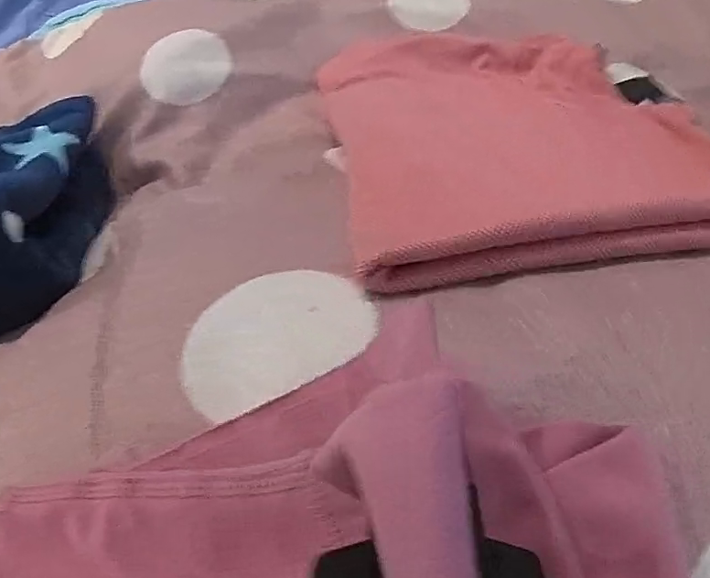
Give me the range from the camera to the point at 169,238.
26 cm
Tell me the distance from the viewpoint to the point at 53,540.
13 cm
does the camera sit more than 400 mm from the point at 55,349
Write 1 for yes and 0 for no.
0
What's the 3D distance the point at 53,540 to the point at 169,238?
15 cm
